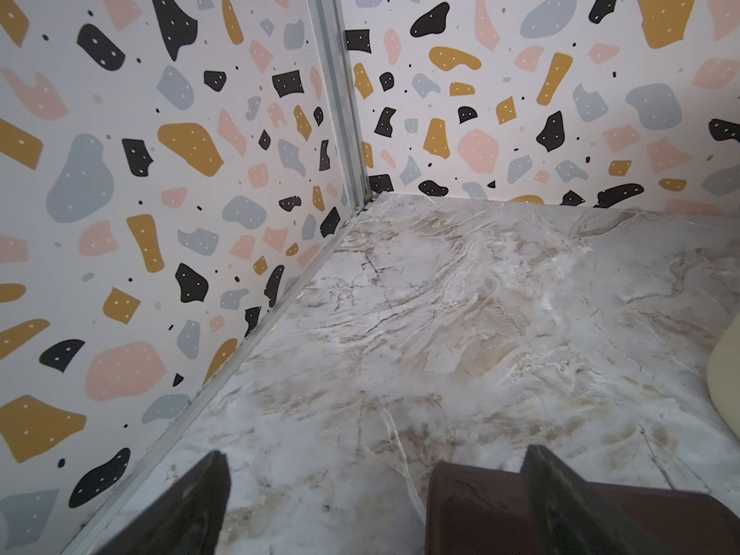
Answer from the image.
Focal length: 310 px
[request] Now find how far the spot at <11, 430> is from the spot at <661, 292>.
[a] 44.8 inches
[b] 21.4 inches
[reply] [b] 21.4 inches
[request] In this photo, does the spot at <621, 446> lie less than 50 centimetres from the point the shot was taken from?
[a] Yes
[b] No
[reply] [a] Yes
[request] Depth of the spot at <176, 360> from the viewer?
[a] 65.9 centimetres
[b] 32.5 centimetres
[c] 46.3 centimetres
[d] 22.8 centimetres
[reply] [b] 32.5 centimetres
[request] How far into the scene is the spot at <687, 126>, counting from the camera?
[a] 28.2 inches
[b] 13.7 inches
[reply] [b] 13.7 inches
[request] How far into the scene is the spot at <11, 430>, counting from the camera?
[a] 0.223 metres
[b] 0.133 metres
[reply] [a] 0.223 metres
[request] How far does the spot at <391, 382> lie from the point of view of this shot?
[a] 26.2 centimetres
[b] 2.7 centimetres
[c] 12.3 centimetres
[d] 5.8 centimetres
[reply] [a] 26.2 centimetres
